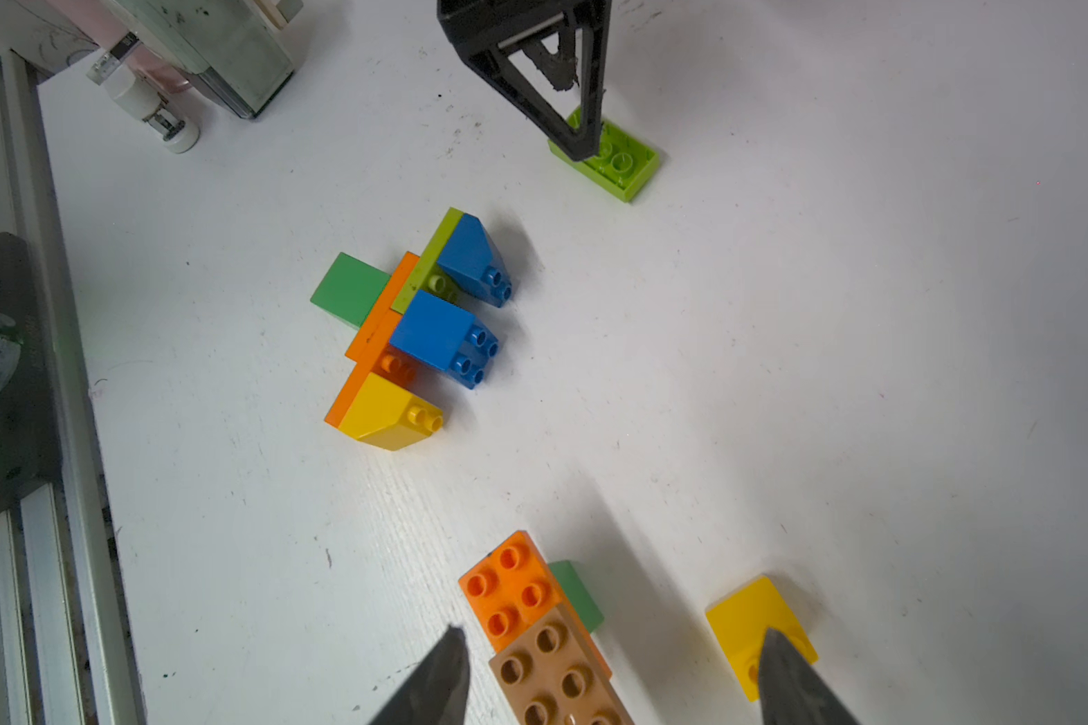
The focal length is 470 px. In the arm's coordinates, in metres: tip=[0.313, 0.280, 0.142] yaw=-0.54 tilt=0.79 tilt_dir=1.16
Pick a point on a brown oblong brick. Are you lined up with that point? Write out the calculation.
Brown oblong brick: pixel (572, 712)
Going straight down, the gripper lands at: (642, 601)
Gap right in the image ≈ -0.021 m
Gap up in the image ≈ -0.029 m
Image right, in the arm's axes = (cos(yaw), sin(yaw)) = (cos(-0.54), sin(-0.54)) = (0.858, -0.514)
Image up, in the arm's axes = (-sin(yaw), cos(yaw)) = (0.514, 0.858)
Move = gap right · image right + gap up · image up = -0.021 · (0.858, -0.514) + (-0.029) · (0.514, 0.858) = (-0.033, -0.014) m
Goal = tip + move = (0.313, 0.280) + (-0.033, -0.014) = (0.280, 0.266) m
Length of the move = √((-0.033)² + (-0.014)²) = 0.036 m
Lined up (within 0.02 m)? 0.036 ≥ 0.02, so no
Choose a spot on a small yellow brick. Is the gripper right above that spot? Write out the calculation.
Small yellow brick: pixel (748, 616)
Going straight down, the gripper lands at: (642, 601)
Gap right in the image ≈ 0.045 m
Gap up in the image ≈ -0.002 m
Image right, in the arm's axes = (cos(yaw), sin(yaw)) = (cos(-0.54), sin(-0.54)) = (0.858, -0.514)
Image up, in the arm's axes = (-sin(yaw), cos(yaw)) = (0.514, 0.858)
Move = gap right · image right + gap up · image up = 0.045 · (0.858, -0.514) + (-0.002) · (0.514, 0.858) = (0.038, -0.025) m
Goal = tip + move = (0.313, 0.280) + (0.038, -0.025) = (0.351, 0.255) m
Length of the move = √(0.038² + (-0.025)²) = 0.045 m
Lined up (within 0.02 m)? 0.045 ≥ 0.02, so no
